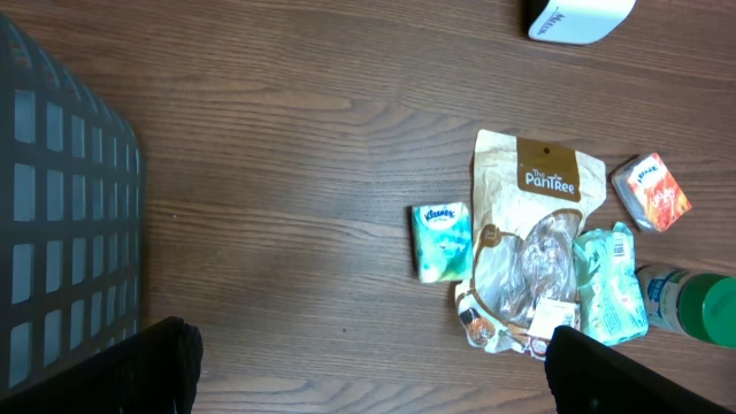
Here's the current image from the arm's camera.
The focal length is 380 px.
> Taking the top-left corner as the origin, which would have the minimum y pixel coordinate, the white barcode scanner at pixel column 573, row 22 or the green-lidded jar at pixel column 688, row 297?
the white barcode scanner
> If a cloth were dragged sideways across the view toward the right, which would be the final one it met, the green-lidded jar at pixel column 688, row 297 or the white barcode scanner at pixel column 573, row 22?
the green-lidded jar
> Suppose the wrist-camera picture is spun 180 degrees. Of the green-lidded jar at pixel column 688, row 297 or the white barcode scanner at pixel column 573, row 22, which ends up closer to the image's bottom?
the white barcode scanner
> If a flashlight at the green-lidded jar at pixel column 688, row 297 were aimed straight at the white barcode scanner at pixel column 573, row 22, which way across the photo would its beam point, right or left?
left
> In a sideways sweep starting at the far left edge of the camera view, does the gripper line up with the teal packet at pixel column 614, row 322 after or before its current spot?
after
